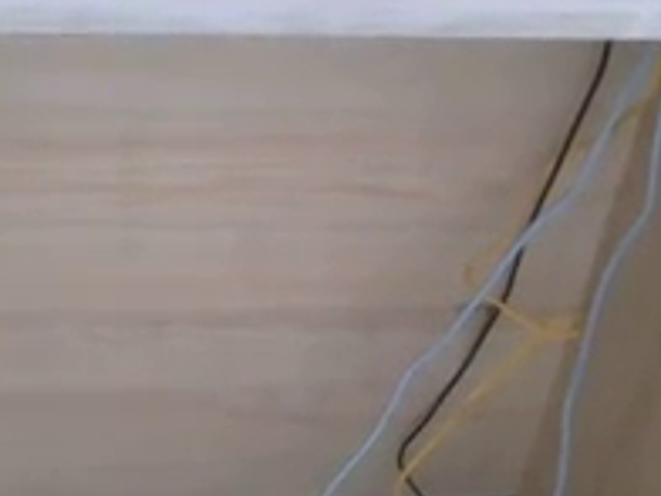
Q1. Depth to the spot at pixel (x=443, y=494), please. Measure in inches.
A1. about 47.7in

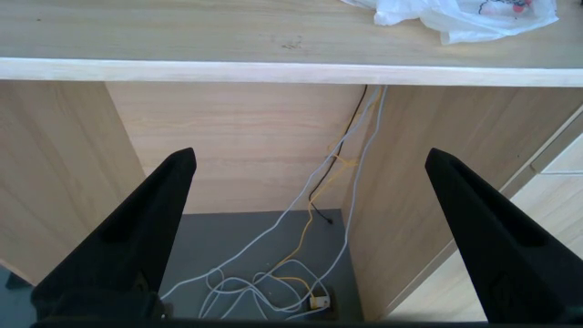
Q2. Depth to the spot at pixel (x=327, y=303), please. Measure in inches.
A2. about 40.4in

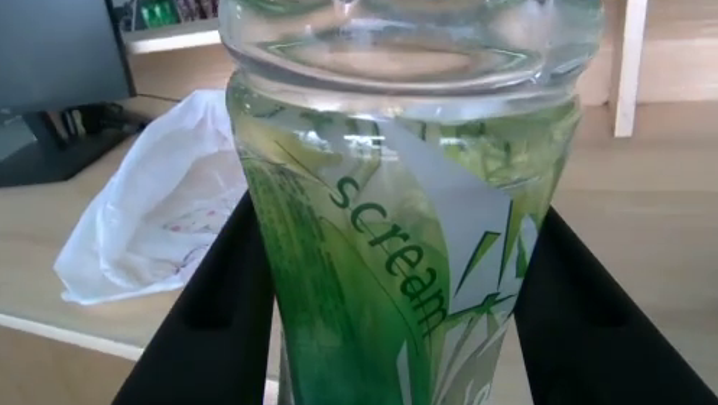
Q3. Depth to the spot at pixel (x=75, y=100), please. Measure in inches.
A3. about 30.2in

